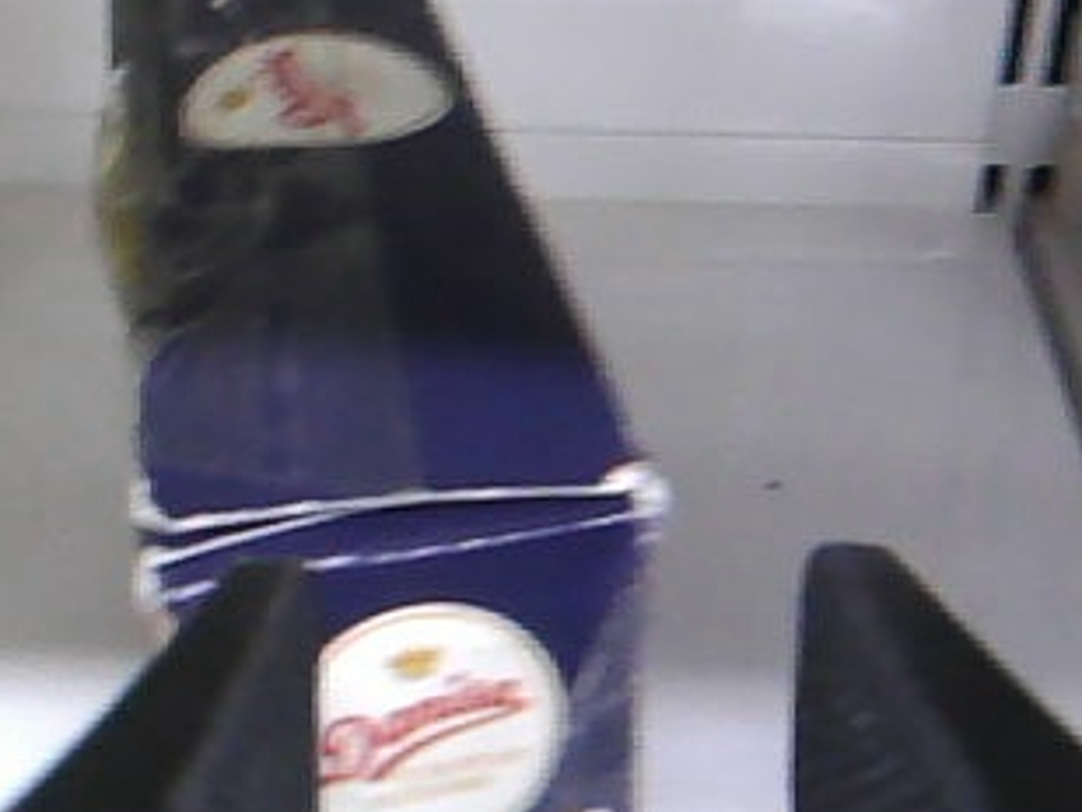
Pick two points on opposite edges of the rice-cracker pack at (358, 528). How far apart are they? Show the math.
Real span ~ 4.1 cm
Opposite edges: (144, 550), (660, 498)
Span in the image = sqrt((660 - 144)**2 + (550 - 498)**2) = 519 px
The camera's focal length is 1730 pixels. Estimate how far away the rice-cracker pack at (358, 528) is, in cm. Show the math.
Depth = focal length * real span / span in the image = 1730 * 4.1 / 519 = 13.7 cm
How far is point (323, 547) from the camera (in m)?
0.136
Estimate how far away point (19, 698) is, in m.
0.284
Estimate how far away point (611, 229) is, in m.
0.421
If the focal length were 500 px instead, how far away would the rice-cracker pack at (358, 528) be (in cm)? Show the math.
Depth = focal length * real span / span in the image = 500 * 4.1 / 519 = 3.9 cm
